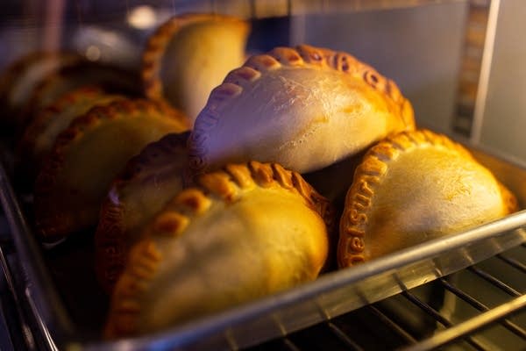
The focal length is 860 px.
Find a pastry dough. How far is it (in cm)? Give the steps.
Location: (222, 247)
Endpoints: (110, 311), (318, 195)
Size in pixels = sqrt((318 - 110)**2 + (311 - 195)**2) = 238 px
Physical size ~ 12.0 cm
Distance = focal length * physical size / size in pixels = 860 * 12.0 / 238 = 43.4 cm
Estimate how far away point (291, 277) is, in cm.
45.5
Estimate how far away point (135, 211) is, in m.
0.507
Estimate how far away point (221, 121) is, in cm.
50.4
